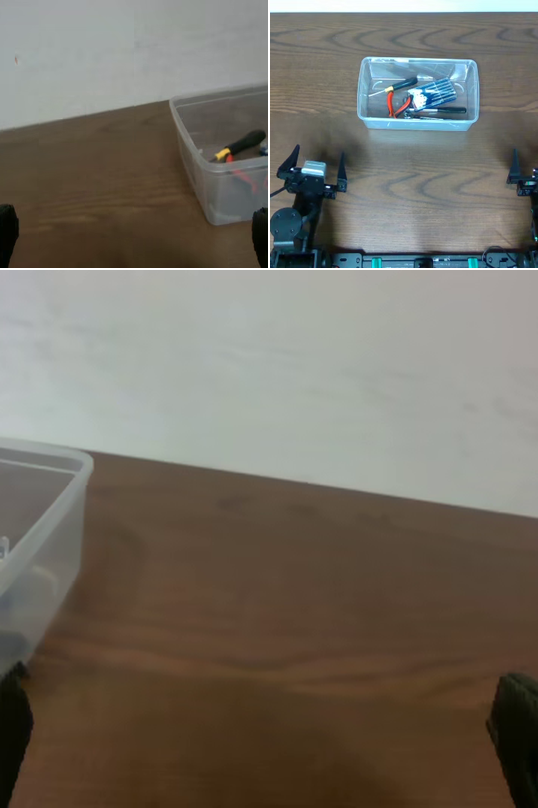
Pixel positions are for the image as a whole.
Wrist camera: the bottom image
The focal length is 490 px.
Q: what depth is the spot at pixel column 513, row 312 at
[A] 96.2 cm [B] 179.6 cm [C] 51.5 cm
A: C
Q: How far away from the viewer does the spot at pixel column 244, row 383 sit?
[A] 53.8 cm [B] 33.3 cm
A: A
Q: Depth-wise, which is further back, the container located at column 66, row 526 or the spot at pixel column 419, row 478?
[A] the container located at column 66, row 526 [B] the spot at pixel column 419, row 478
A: B
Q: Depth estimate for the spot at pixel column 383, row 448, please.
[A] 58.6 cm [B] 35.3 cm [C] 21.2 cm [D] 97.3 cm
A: A
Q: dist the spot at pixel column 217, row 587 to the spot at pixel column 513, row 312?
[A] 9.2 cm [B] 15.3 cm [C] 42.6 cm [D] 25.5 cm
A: C
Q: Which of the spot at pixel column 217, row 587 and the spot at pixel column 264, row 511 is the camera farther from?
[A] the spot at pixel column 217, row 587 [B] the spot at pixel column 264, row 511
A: B
